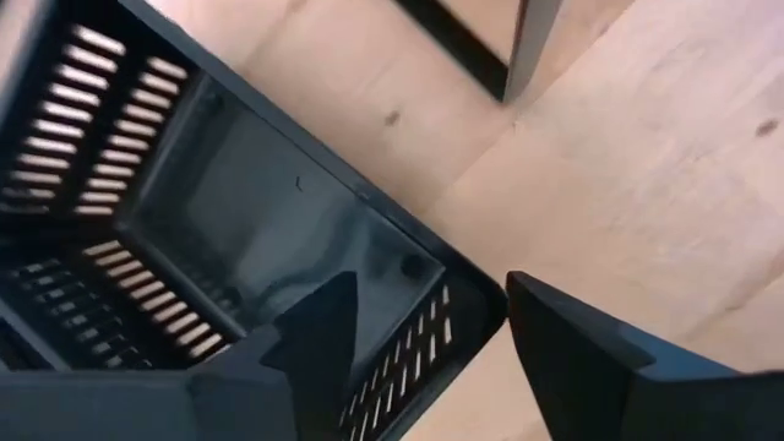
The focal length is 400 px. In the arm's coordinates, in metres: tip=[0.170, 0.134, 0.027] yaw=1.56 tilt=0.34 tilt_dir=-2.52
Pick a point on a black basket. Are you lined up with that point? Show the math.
Black basket: pixel (234, 221)
Spot straight below the gripper: (443, 269)
Gap right in the picture ≈ -0.089 m
Gap up in the picture ≈ 0.016 m
Picture right, in the arm's axes = (cos(yaw), sin(yaw)) = (cos(1.56), sin(1.56)) = (0.011, 1.000)
Picture up, in the arm's axes = (-sin(yaw), cos(yaw)) = (-1.000, 0.011)
Move = gap right × picture right + gap up × picture up = -0.089 × (0.011, 1.000) + 0.016 × (-1.000, 0.011) = (-0.017, -0.089) m
New position = tip + move = (0.170, 0.134) + (-0.017, -0.089) = (0.153, 0.045) m
Length of the move = √((-0.017)² + (-0.089)²) = 0.091 m
Lined up (within 0.02 m)? 0.091 ≥ 0.02, so no
